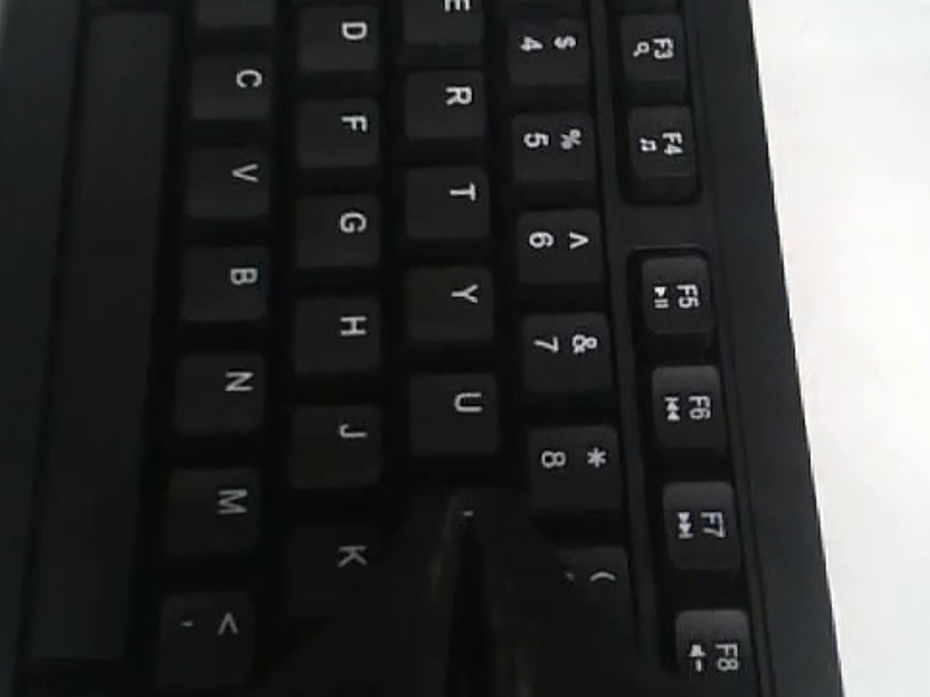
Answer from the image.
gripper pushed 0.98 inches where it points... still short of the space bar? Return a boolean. True
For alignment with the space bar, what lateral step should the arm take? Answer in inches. 2.4 inches left.
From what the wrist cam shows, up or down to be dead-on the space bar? Up.
